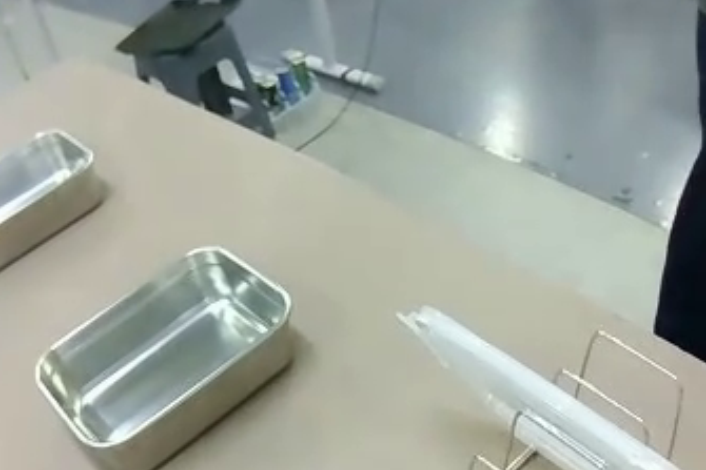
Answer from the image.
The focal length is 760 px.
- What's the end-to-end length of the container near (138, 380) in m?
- 0.194 m
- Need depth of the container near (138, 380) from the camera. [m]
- 0.615 m
